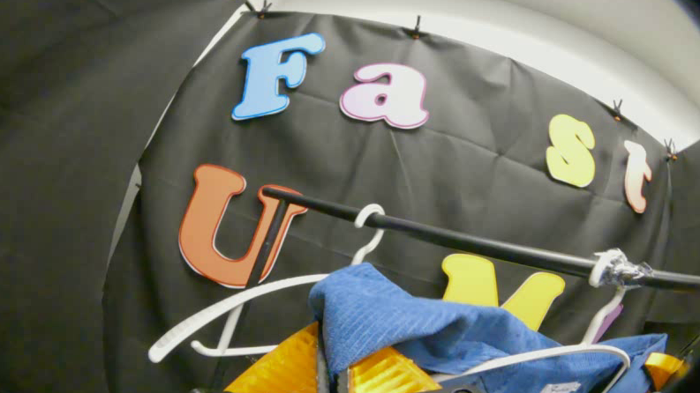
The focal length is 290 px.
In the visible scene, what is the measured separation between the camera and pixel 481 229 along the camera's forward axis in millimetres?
556

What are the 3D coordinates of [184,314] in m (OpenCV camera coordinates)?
(-0.382, 0.314, 0.523)

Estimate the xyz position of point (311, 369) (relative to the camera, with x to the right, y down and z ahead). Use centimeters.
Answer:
(-1.3, 7.4, 8.6)

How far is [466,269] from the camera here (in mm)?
511

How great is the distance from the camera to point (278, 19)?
710 mm

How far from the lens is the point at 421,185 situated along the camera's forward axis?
1.944 ft

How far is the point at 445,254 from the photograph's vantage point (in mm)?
544

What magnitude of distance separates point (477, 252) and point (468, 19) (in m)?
1.328

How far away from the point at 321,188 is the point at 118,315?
0.692 metres

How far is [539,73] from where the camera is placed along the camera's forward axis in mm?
636

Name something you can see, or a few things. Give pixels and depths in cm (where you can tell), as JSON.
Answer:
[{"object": "black cloth wall", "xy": [34, 166]}, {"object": "empty white hanger", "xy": [229, 307]}, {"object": "black rail", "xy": [476, 241], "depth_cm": 20.3}, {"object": "blue garment", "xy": [405, 321]}]

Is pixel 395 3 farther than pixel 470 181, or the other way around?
pixel 395 3

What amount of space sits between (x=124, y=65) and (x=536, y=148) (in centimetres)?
102.0

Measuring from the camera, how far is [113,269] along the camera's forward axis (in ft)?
1.742

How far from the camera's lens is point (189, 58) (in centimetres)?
58.2

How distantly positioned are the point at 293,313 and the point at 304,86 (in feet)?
1.955
